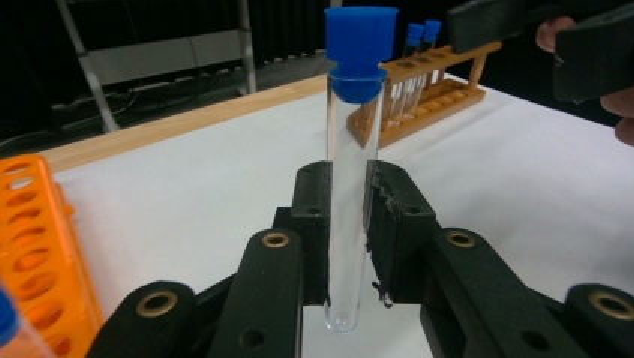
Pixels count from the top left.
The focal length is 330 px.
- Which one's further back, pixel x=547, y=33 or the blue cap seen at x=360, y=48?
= pixel x=547, y=33
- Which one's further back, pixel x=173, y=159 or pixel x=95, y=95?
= pixel x=95, y=95
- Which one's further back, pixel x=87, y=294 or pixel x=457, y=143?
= pixel x=457, y=143
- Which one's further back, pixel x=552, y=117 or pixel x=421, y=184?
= pixel x=552, y=117
